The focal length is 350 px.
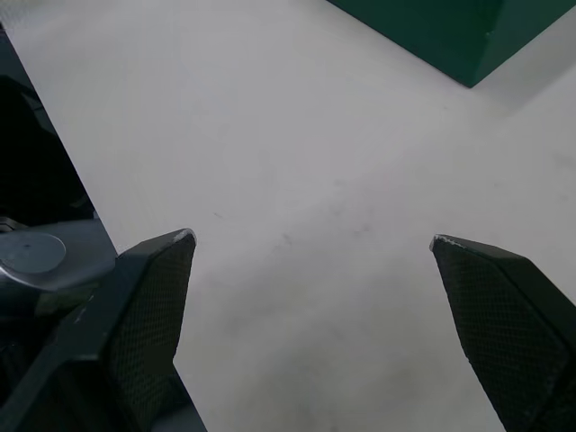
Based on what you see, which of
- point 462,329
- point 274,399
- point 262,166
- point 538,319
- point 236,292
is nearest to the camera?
point 538,319

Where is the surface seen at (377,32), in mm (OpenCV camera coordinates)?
(54, -110, 211)

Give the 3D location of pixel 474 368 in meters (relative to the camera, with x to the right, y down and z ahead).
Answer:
(0.044, 0.037, 0.082)

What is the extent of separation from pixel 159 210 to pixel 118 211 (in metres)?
0.03

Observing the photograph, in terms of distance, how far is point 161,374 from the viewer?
0.239 ft

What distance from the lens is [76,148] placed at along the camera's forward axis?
214 mm

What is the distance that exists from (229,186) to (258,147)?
0.03 metres

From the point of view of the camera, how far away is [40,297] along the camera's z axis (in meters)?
0.32

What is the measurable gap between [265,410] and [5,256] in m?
0.31

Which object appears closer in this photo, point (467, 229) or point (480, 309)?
point (480, 309)

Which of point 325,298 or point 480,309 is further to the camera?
point 325,298

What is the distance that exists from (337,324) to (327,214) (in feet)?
0.16

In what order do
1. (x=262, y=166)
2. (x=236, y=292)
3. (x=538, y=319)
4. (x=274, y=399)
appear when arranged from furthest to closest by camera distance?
(x=262, y=166) → (x=236, y=292) → (x=274, y=399) → (x=538, y=319)

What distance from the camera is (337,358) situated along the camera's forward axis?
12.8 centimetres

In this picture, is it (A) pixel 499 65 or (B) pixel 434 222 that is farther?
(A) pixel 499 65

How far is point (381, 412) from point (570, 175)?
124 mm

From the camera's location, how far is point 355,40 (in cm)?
21.0

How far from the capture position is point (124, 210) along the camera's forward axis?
0.18 m

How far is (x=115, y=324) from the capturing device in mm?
57

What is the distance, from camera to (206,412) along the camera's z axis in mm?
129

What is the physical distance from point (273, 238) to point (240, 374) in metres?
0.06

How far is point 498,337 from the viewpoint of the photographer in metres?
0.07

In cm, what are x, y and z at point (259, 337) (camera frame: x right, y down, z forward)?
(-1.1, 4.9, 13.8)
